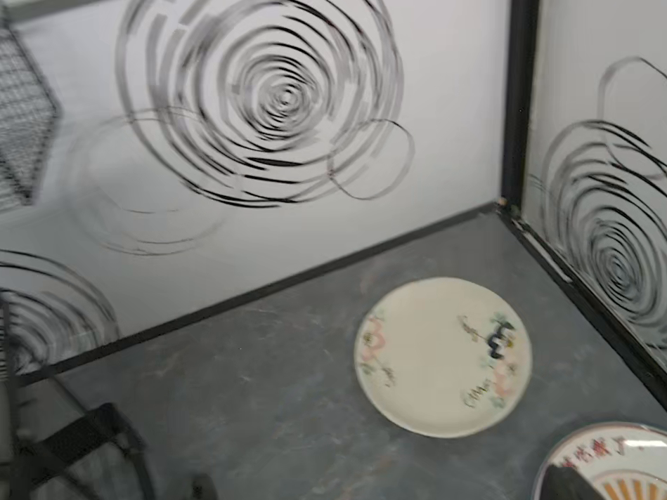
Question: Tell me how far into the scene the floral plate located at column 443, row 354 sits, measured from the camera. I need it in meters. Reply in plain English.
Answer: Looks like 0.542 meters.

Question: Tell me how far into the scene the point at column 240, row 262 sits, measured from the camera. I need it in meters. Reply in plain English.
Answer: Looks like 0.693 meters.

Question: Tell me how far into the scene the point at column 532, row 121 sits, measured from the camera. I need it in meters. Reply in plain English.
Answer: Looks like 0.635 meters.

Question: Tell me how far into the scene the point at column 428, row 435 sits, measured from the camera. I need it in meters. Reply in plain English.
Answer: Looks like 0.467 meters.

